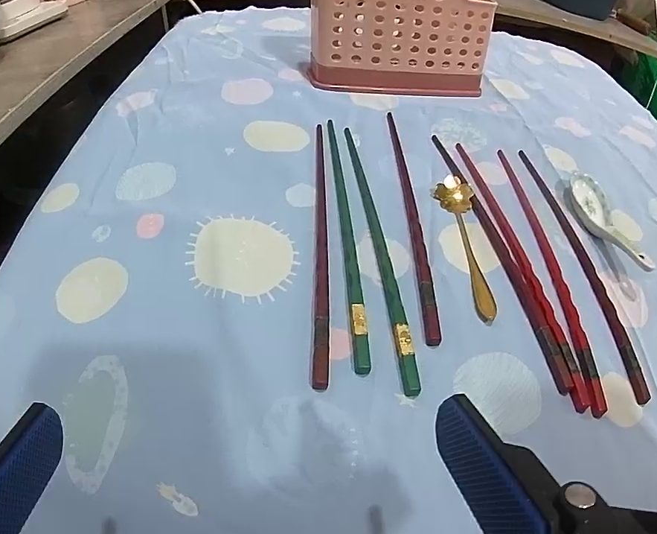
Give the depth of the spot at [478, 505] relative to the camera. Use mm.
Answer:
91 millimetres
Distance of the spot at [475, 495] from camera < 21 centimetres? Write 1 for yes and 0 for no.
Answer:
1
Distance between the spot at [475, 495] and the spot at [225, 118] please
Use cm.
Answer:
35.8 centimetres
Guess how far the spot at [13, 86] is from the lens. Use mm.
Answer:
358 millimetres
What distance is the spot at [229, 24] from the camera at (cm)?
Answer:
56.6 centimetres
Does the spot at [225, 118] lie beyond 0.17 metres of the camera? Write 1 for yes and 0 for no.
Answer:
1
